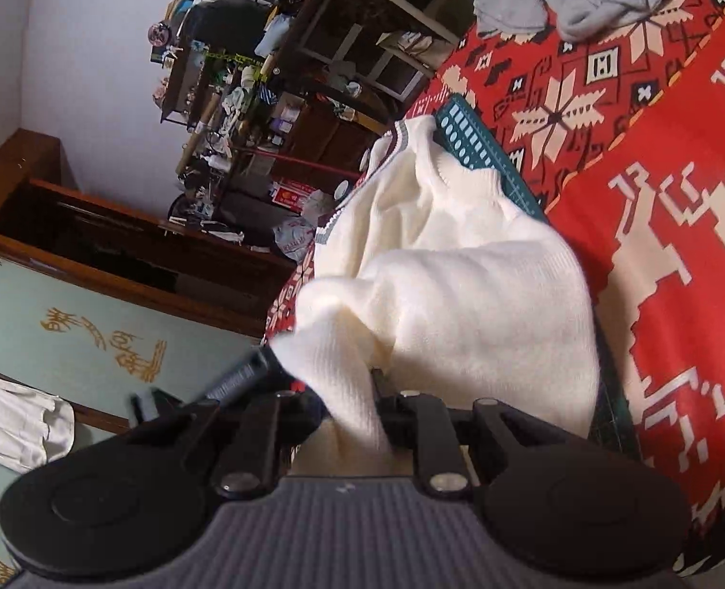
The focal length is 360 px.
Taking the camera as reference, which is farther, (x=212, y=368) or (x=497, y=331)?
(x=212, y=368)

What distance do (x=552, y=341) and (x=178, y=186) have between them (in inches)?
104.50

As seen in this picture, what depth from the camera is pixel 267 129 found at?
172.5cm

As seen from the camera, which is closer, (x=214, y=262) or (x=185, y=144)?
(x=185, y=144)

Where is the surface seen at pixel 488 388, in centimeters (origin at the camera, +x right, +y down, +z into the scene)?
(5.1, 3.8, 13.4)

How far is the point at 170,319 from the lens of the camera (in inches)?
69.84

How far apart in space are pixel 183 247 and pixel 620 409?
297.7 centimetres

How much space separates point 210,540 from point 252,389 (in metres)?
0.176

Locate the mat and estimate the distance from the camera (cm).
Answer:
[459,130], 33.5 cm

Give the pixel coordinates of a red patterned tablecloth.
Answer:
(670, 264)

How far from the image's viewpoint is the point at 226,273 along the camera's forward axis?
9.599ft

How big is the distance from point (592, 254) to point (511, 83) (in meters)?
0.202

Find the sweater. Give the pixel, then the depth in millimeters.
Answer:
(478, 312), 142 millimeters

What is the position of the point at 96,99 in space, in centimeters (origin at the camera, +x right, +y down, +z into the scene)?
(-175.0, -130.2, 159.6)

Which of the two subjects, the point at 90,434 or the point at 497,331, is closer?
the point at 497,331

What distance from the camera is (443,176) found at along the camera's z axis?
30.7 centimetres

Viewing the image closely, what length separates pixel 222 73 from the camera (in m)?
1.597

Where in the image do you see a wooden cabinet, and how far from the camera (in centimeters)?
(119, 236), 238.9 centimeters

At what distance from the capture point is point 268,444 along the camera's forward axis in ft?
0.222

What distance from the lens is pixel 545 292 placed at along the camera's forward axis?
0.140 meters

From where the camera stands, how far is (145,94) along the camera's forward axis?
164.4cm
